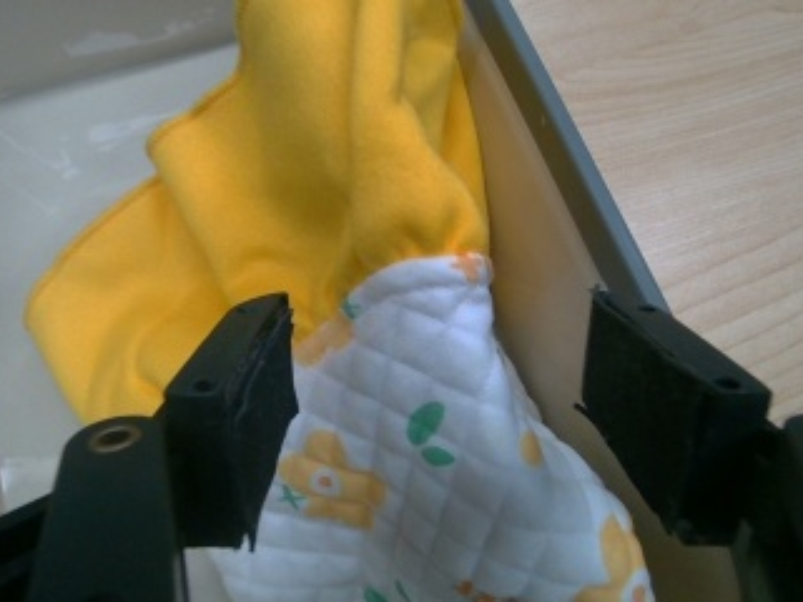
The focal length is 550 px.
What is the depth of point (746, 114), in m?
0.237
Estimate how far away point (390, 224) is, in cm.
10.8
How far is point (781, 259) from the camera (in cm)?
21.7
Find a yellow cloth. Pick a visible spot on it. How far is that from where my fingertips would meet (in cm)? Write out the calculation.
Where the fingertips would meet: pixel (430, 337), depth ~ 11.4 cm
Yellow cloth: pixel (314, 184), depth ~ 12.8 cm
Forward = object depth - fingertip depth = 12.8 - 11.4 = 1.4 cm
Right of the fingertips ~ -2.6 cm
Down from the fingertips ~ -3.5 cm
Total distance = sqrt(forward**2 + right**2 + down**2) = sqrt(1.4**2 + (-2.6)**2 + (-3.5)**2) = 4.6 cm
